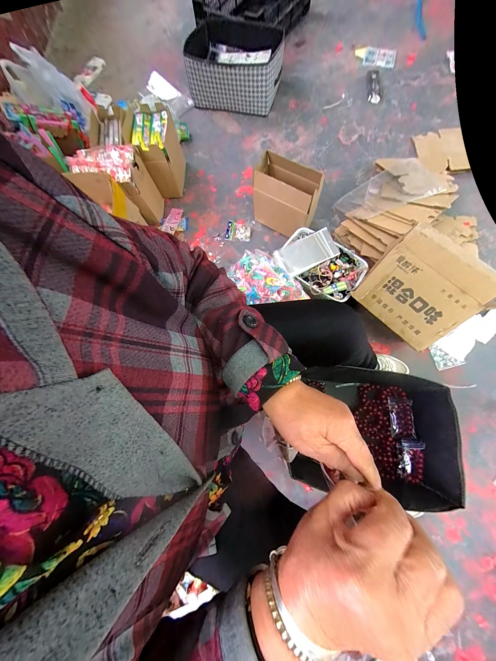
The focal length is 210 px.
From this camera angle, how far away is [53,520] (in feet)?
0.38

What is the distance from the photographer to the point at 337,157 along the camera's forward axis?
3.211 feet

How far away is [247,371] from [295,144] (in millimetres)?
1237

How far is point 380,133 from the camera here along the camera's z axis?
3.351 feet

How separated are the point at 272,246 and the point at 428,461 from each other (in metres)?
0.89

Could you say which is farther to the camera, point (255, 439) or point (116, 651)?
point (255, 439)

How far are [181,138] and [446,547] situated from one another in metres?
1.87

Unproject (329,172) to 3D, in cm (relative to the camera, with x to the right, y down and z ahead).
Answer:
(36.7, -71.1, 96.5)

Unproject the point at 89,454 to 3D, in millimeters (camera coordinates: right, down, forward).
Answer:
(-98, 77, 132)

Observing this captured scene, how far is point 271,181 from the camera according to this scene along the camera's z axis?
71.3cm

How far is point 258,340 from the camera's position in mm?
218

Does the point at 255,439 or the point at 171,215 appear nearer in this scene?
the point at 255,439

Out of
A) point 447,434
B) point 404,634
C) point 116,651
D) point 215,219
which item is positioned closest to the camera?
point 404,634

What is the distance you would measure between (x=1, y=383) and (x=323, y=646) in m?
0.25

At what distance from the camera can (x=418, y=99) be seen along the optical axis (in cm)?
105.7

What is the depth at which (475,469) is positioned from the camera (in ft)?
2.25

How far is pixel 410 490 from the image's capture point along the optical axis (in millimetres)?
565

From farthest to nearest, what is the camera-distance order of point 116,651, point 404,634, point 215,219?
point 215,219
point 116,651
point 404,634

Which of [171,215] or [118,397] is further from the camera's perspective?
[171,215]

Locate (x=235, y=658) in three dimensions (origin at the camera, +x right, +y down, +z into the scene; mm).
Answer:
(-9, 236, 154)

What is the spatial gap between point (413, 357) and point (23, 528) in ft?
3.19

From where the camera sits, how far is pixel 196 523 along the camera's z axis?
0.713ft

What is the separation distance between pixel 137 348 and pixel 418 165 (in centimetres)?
123.6
